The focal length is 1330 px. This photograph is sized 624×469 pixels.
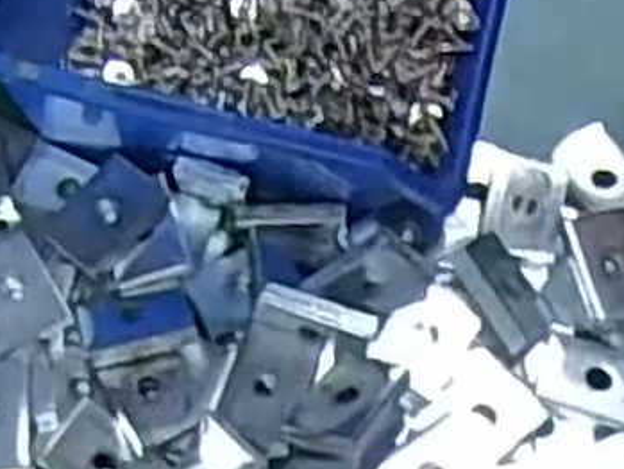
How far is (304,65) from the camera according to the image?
33.2 centimetres

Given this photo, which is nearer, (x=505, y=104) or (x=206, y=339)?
(x=206, y=339)

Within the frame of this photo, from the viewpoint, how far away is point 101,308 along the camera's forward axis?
322 mm

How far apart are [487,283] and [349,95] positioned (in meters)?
0.06

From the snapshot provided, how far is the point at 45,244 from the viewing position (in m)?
0.32

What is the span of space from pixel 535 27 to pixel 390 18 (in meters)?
0.06

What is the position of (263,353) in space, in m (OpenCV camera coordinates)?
(-0.012, 0.028, 0.320)

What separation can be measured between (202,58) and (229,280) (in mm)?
57

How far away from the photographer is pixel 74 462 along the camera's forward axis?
307mm

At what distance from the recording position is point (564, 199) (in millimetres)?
351

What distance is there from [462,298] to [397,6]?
0.245 feet

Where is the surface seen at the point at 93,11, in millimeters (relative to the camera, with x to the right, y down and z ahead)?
(-59, -60, 353)

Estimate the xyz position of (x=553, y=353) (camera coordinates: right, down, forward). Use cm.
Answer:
(5.8, 2.9, 33.2)

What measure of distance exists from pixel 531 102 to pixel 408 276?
2.80 inches

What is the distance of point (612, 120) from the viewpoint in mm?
367

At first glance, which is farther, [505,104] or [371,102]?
[505,104]

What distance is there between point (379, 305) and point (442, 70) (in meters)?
0.06

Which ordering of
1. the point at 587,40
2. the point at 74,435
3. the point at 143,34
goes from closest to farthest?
the point at 74,435
the point at 143,34
the point at 587,40

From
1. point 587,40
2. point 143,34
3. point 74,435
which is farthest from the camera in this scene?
point 587,40

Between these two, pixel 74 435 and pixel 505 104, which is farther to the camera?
pixel 505 104

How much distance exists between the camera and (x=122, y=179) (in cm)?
32.7

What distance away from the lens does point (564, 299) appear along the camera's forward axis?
33.5 centimetres

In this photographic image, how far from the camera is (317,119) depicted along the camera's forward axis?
0.32 m
